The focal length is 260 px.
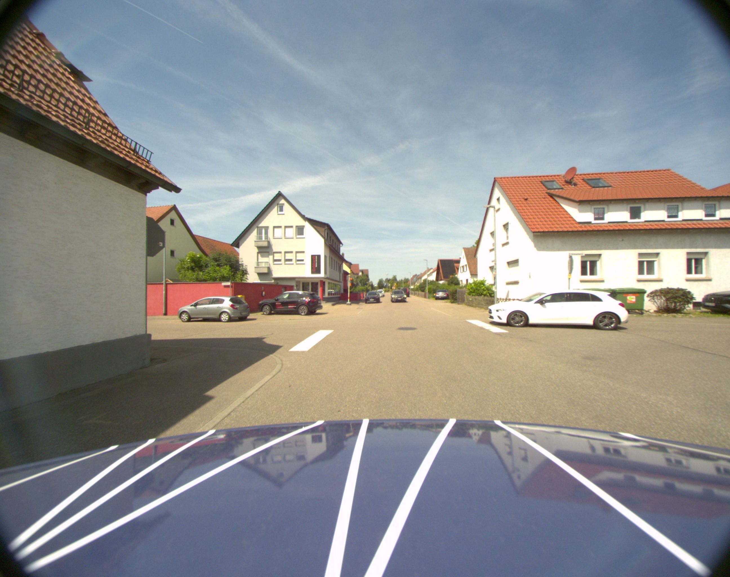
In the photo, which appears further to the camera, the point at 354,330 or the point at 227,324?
the point at 227,324

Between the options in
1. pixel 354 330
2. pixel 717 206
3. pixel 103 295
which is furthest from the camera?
pixel 717 206

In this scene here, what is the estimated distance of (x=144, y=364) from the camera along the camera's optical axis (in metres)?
5.09

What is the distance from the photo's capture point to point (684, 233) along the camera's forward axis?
13.7 metres

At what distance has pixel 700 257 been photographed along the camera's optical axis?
13.7 meters

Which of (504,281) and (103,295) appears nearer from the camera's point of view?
(103,295)

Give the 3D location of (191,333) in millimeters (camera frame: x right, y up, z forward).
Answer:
(-7398, -1769, 10859)

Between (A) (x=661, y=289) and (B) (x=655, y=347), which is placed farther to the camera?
(A) (x=661, y=289)

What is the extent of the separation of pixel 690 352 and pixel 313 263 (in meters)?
25.3

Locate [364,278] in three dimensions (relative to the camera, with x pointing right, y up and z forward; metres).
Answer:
(-0.56, 2.87, 57.66)

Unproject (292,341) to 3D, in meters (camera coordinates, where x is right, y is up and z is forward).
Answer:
(-2.46, -1.67, 8.54)

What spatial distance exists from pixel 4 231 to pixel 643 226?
22.4m

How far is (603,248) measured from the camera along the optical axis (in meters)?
14.0

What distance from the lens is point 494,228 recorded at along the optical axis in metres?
19.6

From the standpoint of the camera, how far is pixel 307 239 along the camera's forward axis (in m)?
27.3

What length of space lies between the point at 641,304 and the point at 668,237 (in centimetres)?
464

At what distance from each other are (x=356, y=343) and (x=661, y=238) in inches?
697

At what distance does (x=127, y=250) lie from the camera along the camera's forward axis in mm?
4806

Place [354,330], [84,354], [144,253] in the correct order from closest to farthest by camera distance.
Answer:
[84,354], [144,253], [354,330]

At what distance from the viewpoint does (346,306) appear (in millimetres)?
26298

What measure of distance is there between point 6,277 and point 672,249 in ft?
77.2

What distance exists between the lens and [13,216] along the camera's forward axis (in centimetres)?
327

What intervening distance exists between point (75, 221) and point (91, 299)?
124 centimetres
